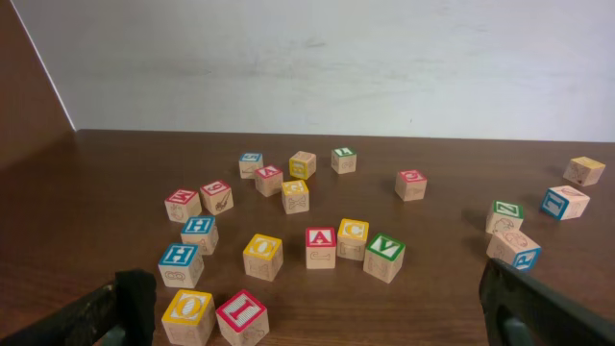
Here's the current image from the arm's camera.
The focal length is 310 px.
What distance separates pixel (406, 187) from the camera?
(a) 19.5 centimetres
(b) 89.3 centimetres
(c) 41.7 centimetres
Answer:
c
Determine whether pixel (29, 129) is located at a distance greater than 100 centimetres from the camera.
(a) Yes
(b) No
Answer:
b
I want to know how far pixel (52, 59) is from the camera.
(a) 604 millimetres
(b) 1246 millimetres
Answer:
a
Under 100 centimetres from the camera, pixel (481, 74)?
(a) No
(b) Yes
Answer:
b
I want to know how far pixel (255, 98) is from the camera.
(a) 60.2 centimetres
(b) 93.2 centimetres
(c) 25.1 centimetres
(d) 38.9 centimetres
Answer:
a
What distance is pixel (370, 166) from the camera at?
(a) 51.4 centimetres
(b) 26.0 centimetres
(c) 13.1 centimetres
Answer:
a
